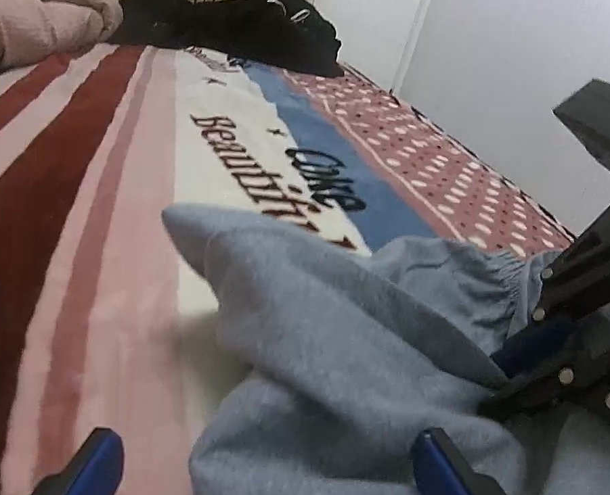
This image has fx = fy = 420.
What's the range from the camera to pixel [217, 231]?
It's roughly 0.142 m from the lens.
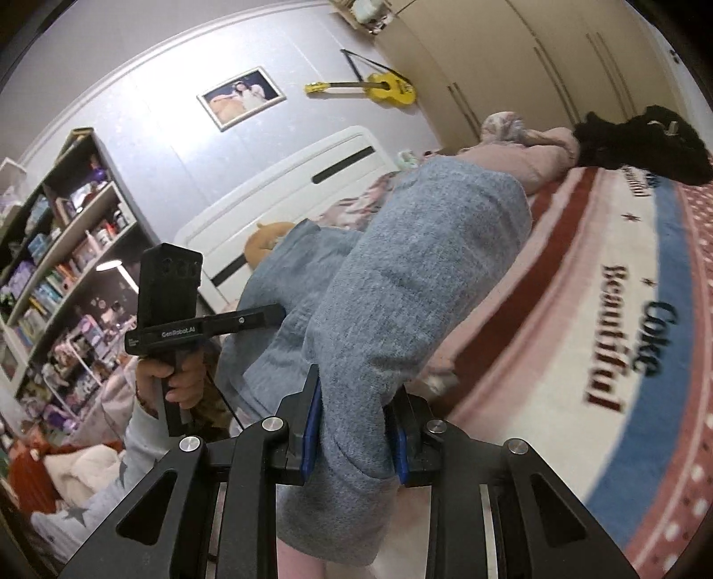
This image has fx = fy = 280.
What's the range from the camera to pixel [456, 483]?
It's roughly 0.055 m from the lens.
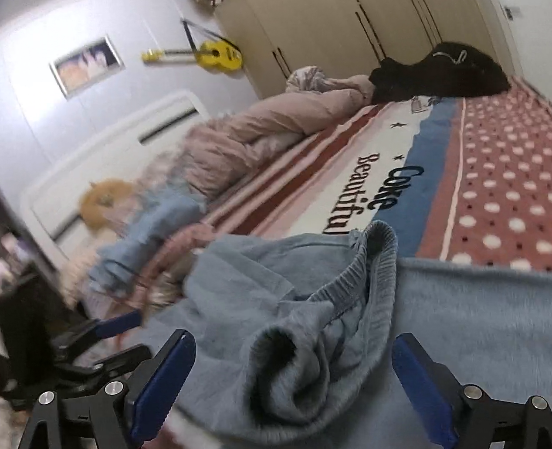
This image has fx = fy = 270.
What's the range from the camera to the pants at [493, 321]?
It's roughly 0.134 m from the lens.
